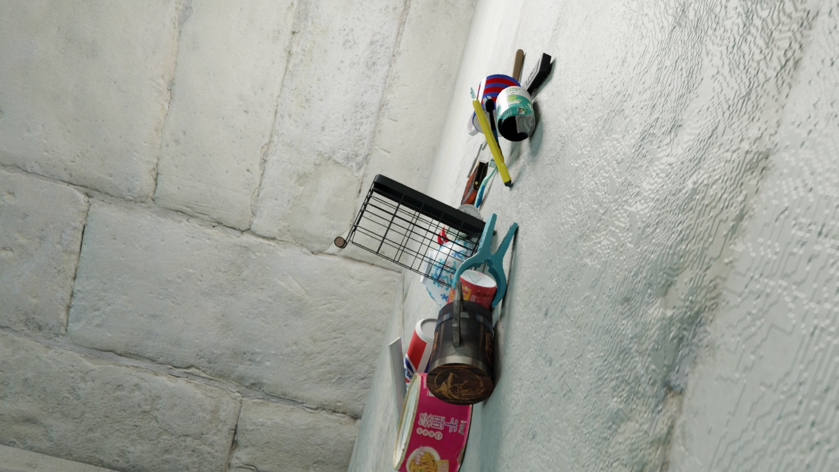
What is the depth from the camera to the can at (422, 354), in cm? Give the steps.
Edges: (426, 318), (408, 382)
Actual span parallel to the image plane ≈ 12.3 cm
Span in pixels = √((426 − 408)² + (382 − 318)²) = 66 px
Focal length ≈ 600 px
Depth = focal length × actual span ÷ span in pixels = 600 × 12.3 ÷ 66 = 111.8 cm
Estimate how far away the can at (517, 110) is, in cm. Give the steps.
Edges: (515, 86), (515, 141)
Actual span parallel to the image plane ≈ 8.3 cm
Span in pixels = 141 − 86 = 55 px
Depth = focal length × actual span ÷ span in pixels = 600 × 8.3 ÷ 55 = 90.5 cm
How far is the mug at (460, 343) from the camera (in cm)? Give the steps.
Edges: (457, 281), (457, 405)
Actual span parallel to the image plane ≈ 15.3 cm
Span in pixels = 405 − 281 = 124 px
Depth = focal length × actual span ÷ span in pixels = 600 × 15.3 ÷ 124 = 74.0 cm
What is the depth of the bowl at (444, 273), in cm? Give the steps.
Edges: (456, 243), (430, 297)
Actual span parallel to the image plane ≈ 11.6 cm
Span in pixels = √((456 − 430)² + (297 − 243)²) = 60 px
Depth = focal length × actual span ÷ span in pixels = 600 × 11.6 ÷ 60 = 116.0 cm
